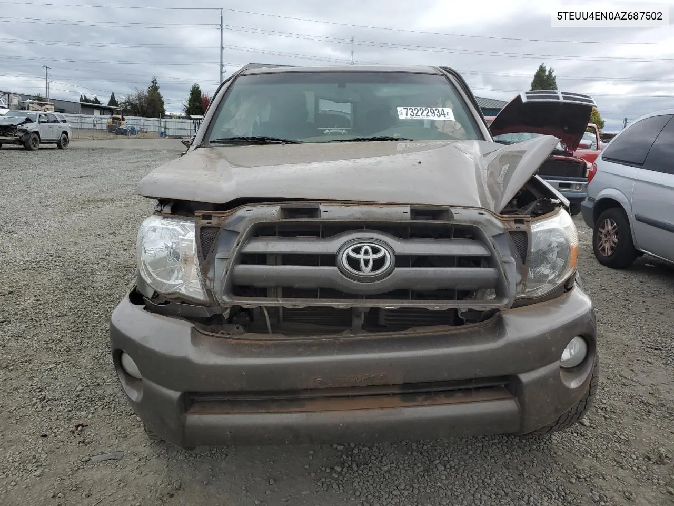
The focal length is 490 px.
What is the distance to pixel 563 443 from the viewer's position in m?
2.30

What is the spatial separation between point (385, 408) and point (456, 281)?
0.50m

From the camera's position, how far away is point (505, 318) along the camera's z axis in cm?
171

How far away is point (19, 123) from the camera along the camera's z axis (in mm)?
19312

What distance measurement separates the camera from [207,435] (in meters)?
1.67

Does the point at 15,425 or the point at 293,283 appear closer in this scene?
the point at 293,283

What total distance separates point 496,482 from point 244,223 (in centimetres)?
150

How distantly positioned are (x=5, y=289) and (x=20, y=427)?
7.54 feet

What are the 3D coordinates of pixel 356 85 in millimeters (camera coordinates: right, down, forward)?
(130, -1107, 3207)

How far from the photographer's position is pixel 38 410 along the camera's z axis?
252 centimetres

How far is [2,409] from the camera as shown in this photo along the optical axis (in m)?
2.53

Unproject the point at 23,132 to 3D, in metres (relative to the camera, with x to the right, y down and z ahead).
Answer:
(-12.47, -4.81, 19.33)

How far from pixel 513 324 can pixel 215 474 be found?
1392mm

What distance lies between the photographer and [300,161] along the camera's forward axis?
2180 mm

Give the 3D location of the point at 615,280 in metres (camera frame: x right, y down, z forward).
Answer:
(2.80, 0.27, 4.88)

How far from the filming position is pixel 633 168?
5.02 m

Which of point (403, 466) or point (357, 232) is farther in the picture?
point (403, 466)

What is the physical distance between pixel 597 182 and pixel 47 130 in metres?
22.0

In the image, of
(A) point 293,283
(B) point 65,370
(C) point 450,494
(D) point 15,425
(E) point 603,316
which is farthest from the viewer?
(E) point 603,316

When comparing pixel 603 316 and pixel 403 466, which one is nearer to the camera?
pixel 403 466

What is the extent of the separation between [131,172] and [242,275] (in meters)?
13.2

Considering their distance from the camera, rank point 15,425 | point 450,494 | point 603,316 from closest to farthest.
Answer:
point 450,494
point 15,425
point 603,316

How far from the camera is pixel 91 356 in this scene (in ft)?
10.1
